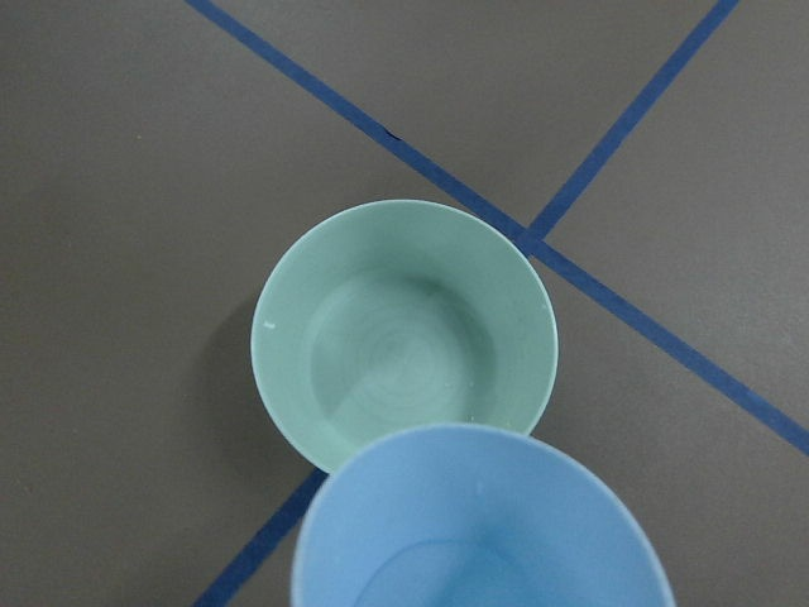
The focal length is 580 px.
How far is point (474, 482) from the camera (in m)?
0.162
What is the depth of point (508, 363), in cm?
25.7
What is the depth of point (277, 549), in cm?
24.5
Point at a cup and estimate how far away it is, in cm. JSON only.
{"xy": [402, 316], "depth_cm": 28.1}
